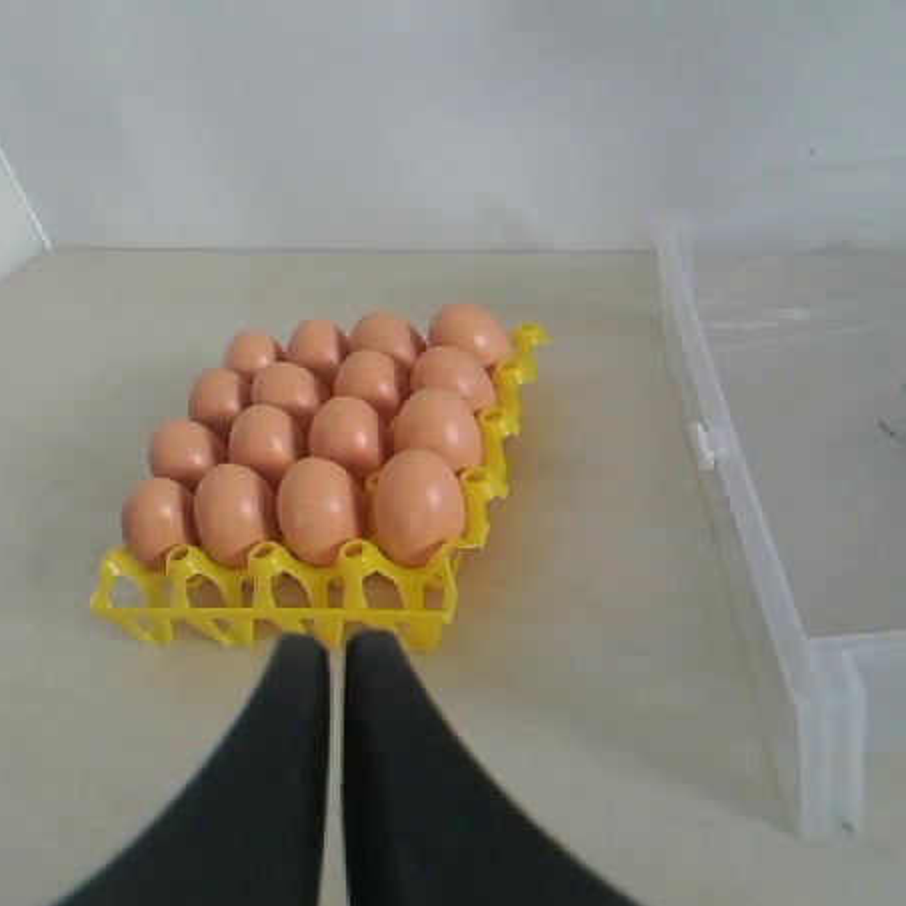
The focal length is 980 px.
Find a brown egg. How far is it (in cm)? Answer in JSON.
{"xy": [419, 505], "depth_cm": 45.0}
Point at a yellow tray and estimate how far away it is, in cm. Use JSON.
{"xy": [223, 601], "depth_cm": 49.6}
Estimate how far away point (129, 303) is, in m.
0.933
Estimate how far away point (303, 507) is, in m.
0.468
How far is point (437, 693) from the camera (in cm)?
43.2
